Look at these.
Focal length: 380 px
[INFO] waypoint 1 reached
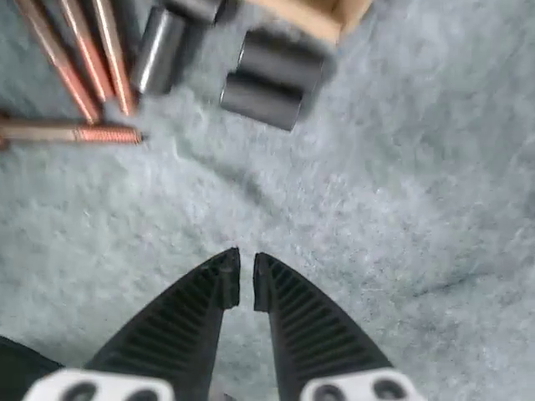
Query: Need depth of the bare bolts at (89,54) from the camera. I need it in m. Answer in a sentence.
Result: From where the picture was taken, the bare bolts at (89,54) is about 0.159 m away.
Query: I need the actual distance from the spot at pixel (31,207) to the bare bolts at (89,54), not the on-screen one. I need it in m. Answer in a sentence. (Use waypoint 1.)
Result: distance from the spot at pixel (31,207) to the bare bolts at (89,54) is roughly 0.090 m
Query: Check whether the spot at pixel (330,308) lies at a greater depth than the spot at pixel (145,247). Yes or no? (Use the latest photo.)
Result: no
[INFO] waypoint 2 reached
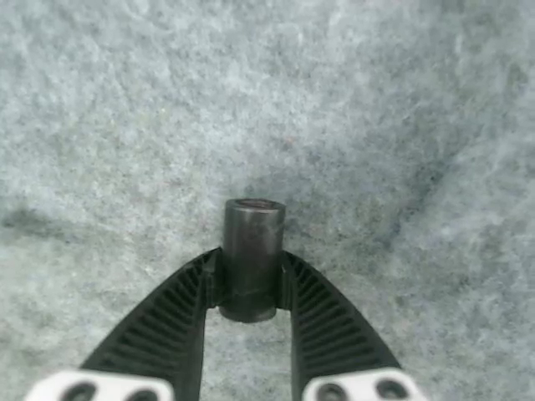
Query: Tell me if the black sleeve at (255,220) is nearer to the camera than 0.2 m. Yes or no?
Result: yes
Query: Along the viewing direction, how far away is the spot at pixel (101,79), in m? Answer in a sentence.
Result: The spot at pixel (101,79) appears at a camera distance of 0.117 m.
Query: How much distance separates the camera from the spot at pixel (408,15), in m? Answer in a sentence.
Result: From where the picture was taken, the spot at pixel (408,15) is about 0.116 m away.
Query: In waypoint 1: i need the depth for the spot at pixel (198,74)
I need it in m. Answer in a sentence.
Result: The camera is separated from the spot at pixel (198,74) by 0.169 m.
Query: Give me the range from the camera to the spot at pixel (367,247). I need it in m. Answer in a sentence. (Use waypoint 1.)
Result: The distance between the lens and the spot at pixel (367,247) is 0.204 m.
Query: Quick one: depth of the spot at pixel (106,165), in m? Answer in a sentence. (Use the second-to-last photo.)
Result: The distance from the camera to the spot at pixel (106,165) is 0.187 m.
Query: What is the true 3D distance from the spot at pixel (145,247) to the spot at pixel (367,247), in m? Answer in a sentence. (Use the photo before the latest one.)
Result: The distance separating the spot at pixel (145,247) and the spot at pixel (367,247) is roughly 0.121 m.
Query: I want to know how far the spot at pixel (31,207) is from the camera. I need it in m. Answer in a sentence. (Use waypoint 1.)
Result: Seen from the camera, the spot at pixel (31,207) lies at a depth of 0.197 m.
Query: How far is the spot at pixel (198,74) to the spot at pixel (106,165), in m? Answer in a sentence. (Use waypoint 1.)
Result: The distance from the spot at pixel (198,74) to the spot at pixel (106,165) is 0.065 m.
